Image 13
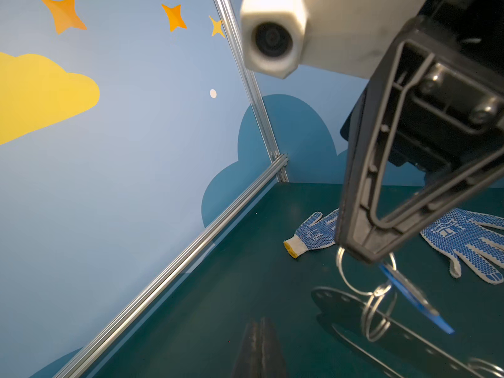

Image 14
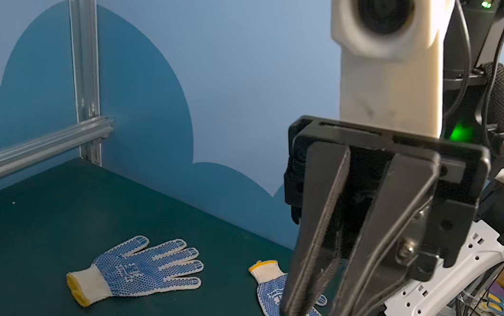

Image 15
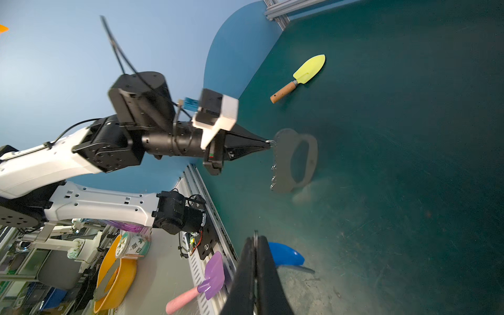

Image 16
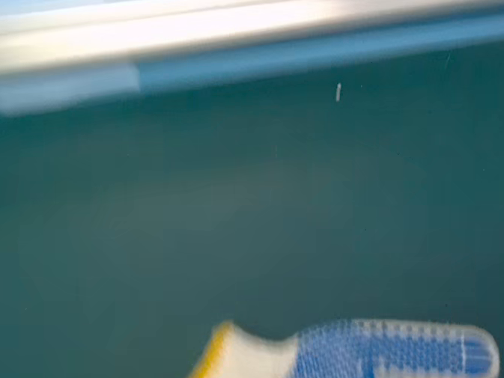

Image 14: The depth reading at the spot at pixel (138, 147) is 869 millimeters.
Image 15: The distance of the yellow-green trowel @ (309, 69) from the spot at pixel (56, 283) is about 1953 millimeters.
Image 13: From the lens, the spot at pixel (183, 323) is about 511 millimeters away.
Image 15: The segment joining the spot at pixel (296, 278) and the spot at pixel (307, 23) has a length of 730 millimeters.
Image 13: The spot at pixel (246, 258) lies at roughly 614 millimeters from the camera.
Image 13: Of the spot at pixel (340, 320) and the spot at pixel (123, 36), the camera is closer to the spot at pixel (340, 320).
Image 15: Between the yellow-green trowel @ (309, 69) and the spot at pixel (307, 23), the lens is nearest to the yellow-green trowel @ (309, 69).
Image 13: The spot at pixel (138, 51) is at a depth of 556 millimeters.
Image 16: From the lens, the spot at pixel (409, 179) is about 345 millimeters away.
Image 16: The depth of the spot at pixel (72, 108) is 473 millimeters.
